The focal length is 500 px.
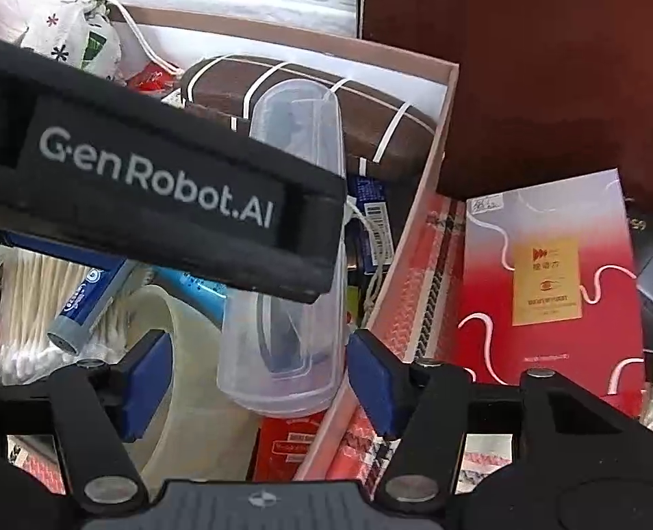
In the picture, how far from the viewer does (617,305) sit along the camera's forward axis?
23.0cm

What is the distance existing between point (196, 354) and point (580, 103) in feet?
0.820

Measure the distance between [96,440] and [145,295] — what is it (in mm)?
156

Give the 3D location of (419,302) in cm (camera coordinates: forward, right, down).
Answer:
(31.6, 5.8, 2.4)

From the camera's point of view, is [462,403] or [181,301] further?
[181,301]

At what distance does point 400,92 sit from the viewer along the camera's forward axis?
0.929ft

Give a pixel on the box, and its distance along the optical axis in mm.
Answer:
(444, 102), 248 mm

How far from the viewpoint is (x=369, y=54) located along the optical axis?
0.911 ft

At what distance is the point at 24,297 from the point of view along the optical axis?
0.216 metres

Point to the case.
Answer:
(285, 351)

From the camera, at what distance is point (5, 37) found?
0.408 metres

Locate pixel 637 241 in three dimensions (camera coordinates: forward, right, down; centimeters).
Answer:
(28.6, 20.1, -1.0)

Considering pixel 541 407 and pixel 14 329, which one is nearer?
pixel 541 407

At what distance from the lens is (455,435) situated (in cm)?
7.5

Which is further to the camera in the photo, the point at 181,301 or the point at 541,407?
the point at 181,301

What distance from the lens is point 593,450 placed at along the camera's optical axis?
6.5 cm

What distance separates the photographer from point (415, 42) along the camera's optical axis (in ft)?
0.913

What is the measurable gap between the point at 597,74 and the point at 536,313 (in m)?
0.137

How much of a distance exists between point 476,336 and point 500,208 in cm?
8.5
